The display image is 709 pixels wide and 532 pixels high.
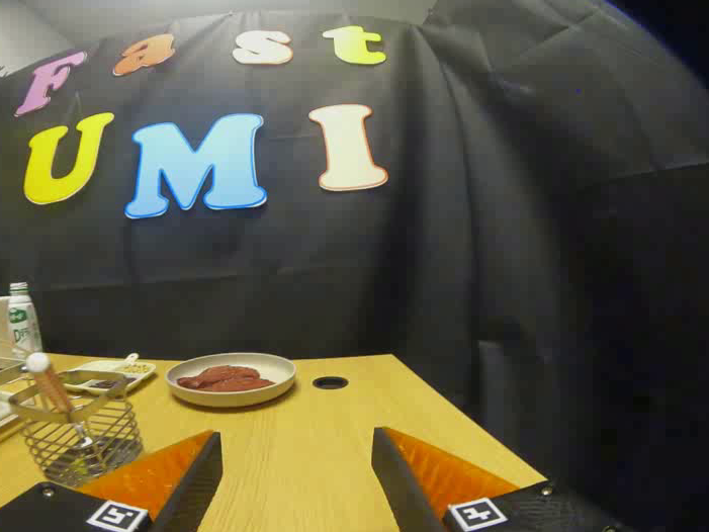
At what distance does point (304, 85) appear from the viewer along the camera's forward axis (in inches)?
31.20

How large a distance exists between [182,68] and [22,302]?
857 mm

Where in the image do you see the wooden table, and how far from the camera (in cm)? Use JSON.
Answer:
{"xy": [293, 514], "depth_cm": 15.9}

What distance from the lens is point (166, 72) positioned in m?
0.714

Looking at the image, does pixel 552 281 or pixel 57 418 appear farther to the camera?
pixel 552 281

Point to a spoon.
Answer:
[52, 386]

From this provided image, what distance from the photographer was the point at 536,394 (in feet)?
1.894

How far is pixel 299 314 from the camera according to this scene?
0.714 meters

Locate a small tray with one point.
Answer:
(113, 374)

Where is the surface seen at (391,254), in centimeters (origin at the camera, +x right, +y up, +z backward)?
(8.8, 3.2, -76.9)

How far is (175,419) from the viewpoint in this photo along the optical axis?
31.4cm

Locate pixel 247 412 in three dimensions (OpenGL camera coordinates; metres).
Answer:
(-0.129, -0.207, -0.357)

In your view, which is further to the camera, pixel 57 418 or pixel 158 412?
pixel 158 412

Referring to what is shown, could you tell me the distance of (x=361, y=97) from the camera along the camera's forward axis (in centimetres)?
81.6

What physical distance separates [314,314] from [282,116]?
0.577 m

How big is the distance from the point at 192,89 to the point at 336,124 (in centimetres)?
42.6

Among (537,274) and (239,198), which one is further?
(239,198)

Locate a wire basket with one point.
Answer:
(82, 437)

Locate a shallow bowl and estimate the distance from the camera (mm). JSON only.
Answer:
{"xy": [232, 377], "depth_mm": 444}

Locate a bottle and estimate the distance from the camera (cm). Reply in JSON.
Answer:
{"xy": [24, 318], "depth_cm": 34.8}

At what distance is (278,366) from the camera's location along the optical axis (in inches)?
19.76

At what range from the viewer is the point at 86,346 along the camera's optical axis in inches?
23.27

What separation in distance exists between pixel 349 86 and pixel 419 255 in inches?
22.76
